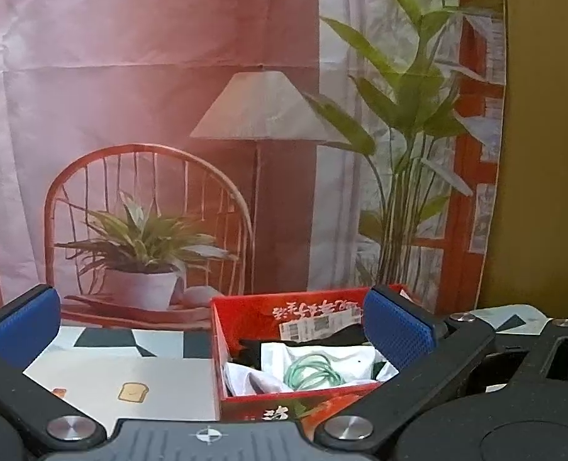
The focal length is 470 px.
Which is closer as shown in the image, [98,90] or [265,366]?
[265,366]

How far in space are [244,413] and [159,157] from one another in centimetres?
48.5

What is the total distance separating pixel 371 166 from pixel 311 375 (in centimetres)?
41.4

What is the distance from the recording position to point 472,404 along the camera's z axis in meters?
0.069

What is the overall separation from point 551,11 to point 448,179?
40.9cm

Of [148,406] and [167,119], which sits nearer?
[148,406]

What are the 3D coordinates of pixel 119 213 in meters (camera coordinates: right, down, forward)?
(-0.300, -0.029, 0.823)

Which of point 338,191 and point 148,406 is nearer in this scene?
point 148,406

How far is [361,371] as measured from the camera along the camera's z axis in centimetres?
58.8

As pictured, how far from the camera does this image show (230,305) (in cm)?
66.9

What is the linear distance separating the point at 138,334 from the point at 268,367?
0.315 meters

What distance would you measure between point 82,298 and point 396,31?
2.571ft

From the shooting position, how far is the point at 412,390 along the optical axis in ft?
0.248

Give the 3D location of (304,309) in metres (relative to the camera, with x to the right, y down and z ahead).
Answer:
(0.032, 0.118, 0.693)

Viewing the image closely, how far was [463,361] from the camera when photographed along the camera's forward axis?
0.084m

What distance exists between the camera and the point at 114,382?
654 mm

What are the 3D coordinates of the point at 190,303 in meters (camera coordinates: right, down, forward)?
(-0.178, 0.143, 0.899)

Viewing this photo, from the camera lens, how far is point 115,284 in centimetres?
87.4

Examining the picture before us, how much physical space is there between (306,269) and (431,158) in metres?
0.313

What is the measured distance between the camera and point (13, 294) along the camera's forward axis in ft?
2.816

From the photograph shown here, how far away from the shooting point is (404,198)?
863 mm
